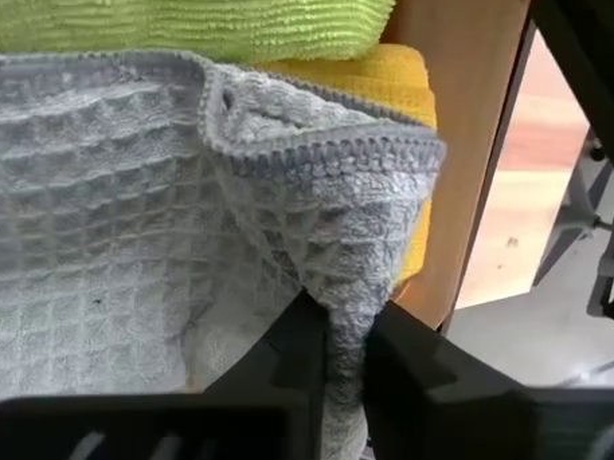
Q: Distance from point (434, 407) to the yellow towel at (394, 87)? (Unit: centimetres) Digits only.
A: 11
Q: Distance from point (507, 148) to point (511, 427)? (Unit: centimetres) Digits only.
A: 25
Q: Distance from point (296, 377) to point (347, 305)? (Unit: centimetres) Digits only.
A: 3
Q: Distance from point (487, 313) to point (511, 283)? (Unit: centimetres) Digits only.
A: 3
Q: Find the distance between the yellow towel at (394, 87) and the camera. (Unit: centimetres) Digits only.
A: 14
Q: is point (487, 313) nearer to camera compared to point (434, 407)
Write 1 for yes and 0 for no.
A: 0
